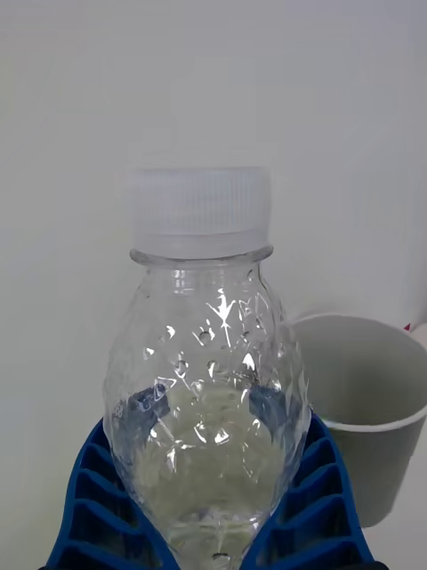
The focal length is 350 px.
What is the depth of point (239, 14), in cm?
33.5
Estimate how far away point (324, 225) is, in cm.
48.8
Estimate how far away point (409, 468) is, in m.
0.525
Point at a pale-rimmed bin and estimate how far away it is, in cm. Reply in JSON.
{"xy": [366, 392], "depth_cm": 51.0}
